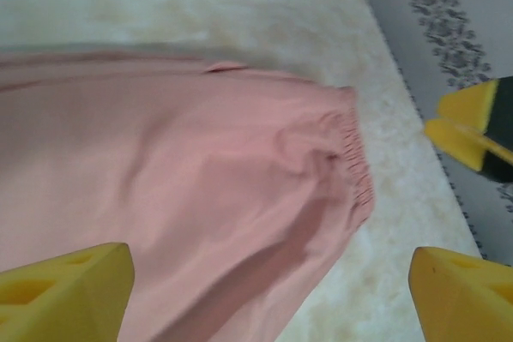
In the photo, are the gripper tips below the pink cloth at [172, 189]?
Yes.
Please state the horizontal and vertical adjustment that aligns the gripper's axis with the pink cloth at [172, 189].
7.1 centimeters to the left; 6.8 centimeters down.
